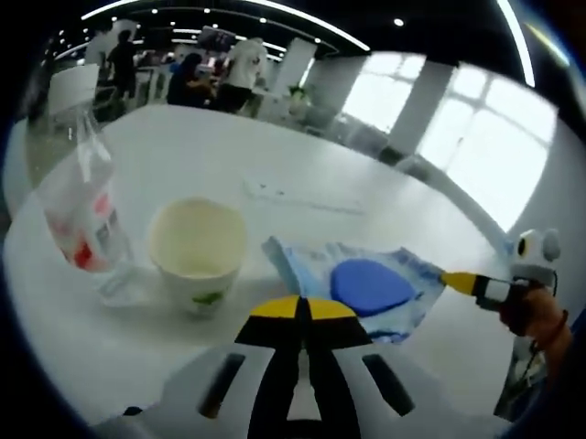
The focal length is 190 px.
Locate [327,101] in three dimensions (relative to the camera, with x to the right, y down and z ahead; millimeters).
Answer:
(663, -2841, 4328)

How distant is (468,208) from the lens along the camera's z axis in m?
1.60

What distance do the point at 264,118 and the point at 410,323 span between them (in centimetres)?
297.6

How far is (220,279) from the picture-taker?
0.10 metres

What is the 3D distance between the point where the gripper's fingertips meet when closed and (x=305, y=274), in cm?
2.5

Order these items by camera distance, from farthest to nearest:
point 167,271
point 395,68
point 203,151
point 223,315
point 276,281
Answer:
point 395,68 > point 203,151 > point 276,281 > point 223,315 > point 167,271

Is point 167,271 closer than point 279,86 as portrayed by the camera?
Yes

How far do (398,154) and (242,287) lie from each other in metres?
2.49

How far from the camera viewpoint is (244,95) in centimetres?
202.8

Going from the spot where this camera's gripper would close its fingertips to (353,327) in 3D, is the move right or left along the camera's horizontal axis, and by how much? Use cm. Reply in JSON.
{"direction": "right", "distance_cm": 2.5}

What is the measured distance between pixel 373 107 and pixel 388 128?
67.4 cm

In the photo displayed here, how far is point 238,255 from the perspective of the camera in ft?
0.39

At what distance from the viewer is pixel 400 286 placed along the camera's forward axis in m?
0.18

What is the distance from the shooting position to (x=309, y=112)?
267.8 cm

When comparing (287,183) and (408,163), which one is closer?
(287,183)

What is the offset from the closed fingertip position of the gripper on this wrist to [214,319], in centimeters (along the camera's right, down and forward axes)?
(-7.2, 4.1, 1.4)

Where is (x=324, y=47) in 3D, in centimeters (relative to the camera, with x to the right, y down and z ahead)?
(64.5, -459.8, 386.2)

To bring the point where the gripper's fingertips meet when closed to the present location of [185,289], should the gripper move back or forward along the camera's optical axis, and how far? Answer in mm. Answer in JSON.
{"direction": "back", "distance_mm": 26}

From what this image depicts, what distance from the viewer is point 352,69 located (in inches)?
141.17

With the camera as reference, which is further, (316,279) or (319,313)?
(316,279)

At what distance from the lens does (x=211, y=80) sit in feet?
6.84

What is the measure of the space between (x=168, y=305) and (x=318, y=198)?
31.9 centimetres

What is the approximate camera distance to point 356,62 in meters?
3.44

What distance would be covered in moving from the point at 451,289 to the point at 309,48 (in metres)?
5.83

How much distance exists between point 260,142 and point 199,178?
296 millimetres

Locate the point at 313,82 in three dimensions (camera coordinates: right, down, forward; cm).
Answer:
(38.3, -403.7, 500.2)

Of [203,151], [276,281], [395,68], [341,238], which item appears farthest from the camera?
[395,68]
